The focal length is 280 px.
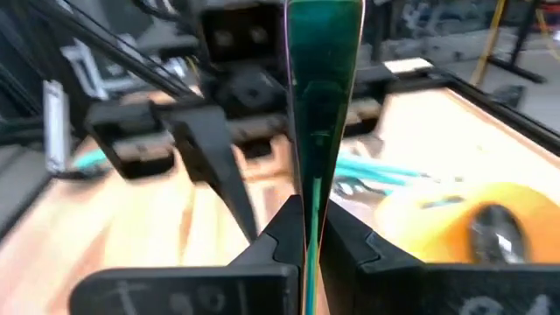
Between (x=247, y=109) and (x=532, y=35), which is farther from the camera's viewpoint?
(x=532, y=35)

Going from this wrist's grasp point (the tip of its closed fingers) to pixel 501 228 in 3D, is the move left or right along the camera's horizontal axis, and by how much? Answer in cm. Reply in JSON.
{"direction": "right", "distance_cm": 17.2}

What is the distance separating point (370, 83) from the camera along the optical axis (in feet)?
0.57

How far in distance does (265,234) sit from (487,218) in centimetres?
25.4

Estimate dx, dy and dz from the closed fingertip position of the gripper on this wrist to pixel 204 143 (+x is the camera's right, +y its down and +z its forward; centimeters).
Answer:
(-5.2, -2.6, 3.7)

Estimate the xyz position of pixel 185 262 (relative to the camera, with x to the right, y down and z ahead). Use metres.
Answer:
(-0.106, 0.112, 0.299)

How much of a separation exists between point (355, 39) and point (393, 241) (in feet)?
0.70

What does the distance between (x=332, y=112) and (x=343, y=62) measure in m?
0.01

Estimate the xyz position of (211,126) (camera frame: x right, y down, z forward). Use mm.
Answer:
(-40, -16, 152)

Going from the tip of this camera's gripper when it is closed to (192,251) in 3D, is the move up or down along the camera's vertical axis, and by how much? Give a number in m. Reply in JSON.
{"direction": "down", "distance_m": 0.085}

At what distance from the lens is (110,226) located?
1.145 feet

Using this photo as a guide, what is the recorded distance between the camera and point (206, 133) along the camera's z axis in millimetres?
149

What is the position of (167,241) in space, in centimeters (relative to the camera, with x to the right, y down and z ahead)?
(-13.6, 9.7, 32.5)

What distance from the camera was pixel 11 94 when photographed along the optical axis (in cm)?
212.1

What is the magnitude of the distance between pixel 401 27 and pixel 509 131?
299.7 centimetres

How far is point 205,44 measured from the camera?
154 millimetres

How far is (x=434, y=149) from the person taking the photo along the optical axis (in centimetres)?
42.2

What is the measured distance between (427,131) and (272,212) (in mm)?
294

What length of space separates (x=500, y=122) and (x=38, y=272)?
0.67 metres

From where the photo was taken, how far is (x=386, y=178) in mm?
336

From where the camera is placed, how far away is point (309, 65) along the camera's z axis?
0.07m

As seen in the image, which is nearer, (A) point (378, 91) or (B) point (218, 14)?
(B) point (218, 14)

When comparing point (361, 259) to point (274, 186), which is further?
point (274, 186)

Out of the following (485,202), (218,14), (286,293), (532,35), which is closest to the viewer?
(286,293)

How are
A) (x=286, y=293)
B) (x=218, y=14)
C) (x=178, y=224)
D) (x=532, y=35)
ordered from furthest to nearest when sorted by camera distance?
1. (x=532, y=35)
2. (x=178, y=224)
3. (x=218, y=14)
4. (x=286, y=293)

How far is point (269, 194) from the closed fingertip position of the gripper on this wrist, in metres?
0.27

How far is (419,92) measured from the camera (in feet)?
1.90
